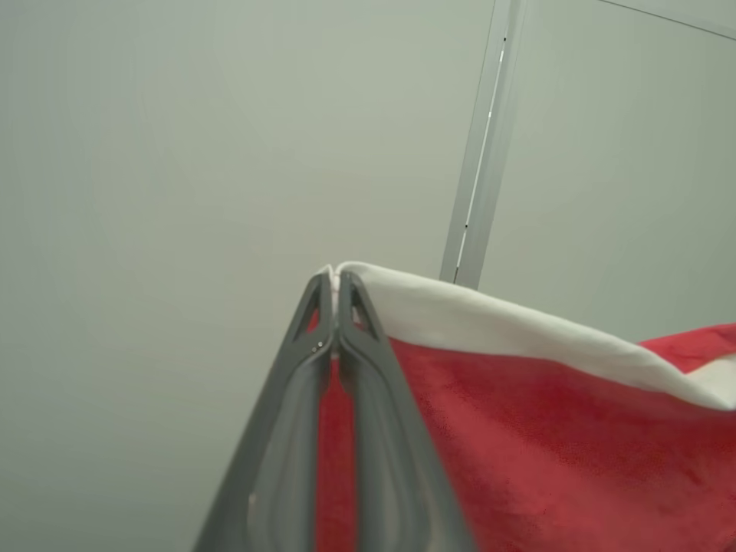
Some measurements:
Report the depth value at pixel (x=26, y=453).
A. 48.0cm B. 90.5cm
A

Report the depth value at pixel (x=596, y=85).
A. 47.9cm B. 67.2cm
B

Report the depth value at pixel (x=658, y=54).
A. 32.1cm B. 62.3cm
B

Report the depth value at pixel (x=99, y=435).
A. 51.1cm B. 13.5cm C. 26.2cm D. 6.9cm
A

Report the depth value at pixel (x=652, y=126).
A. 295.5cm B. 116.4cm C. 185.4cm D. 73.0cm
D

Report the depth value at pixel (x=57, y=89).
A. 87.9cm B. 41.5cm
B

